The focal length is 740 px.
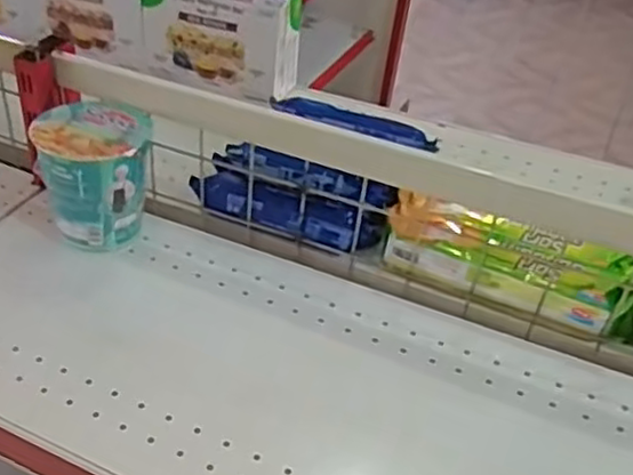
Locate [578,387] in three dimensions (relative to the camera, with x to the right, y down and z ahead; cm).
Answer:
(20.7, 12.3, 61.7)

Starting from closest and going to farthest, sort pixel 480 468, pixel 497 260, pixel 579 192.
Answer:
pixel 480 468
pixel 497 260
pixel 579 192

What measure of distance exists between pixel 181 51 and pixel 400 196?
37.6cm

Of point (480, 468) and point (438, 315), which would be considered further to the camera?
point (438, 315)

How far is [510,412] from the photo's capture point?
582mm

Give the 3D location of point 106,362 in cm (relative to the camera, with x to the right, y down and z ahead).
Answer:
(-17.0, 10.1, 57.5)

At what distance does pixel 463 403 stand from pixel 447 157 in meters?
0.365

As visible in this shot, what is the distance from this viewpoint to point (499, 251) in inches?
25.92

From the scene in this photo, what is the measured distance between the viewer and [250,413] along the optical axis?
0.549 metres

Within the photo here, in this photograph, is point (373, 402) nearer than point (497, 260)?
Yes

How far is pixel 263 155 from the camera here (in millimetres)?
708

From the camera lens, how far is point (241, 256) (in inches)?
28.54

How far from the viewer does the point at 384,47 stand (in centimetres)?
269.9

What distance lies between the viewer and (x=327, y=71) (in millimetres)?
2563

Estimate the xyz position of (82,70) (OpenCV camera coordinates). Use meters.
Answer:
(-0.227, -0.159, 0.722)

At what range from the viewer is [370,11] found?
8.647ft

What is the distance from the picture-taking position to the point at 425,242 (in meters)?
0.677

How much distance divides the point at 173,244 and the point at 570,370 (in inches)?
14.61

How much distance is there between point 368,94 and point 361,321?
216.8cm

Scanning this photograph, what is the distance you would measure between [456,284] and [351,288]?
0.307 feet

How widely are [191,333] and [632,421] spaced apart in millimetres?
350

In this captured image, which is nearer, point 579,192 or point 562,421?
point 562,421

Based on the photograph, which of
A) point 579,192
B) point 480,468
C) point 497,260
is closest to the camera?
point 480,468
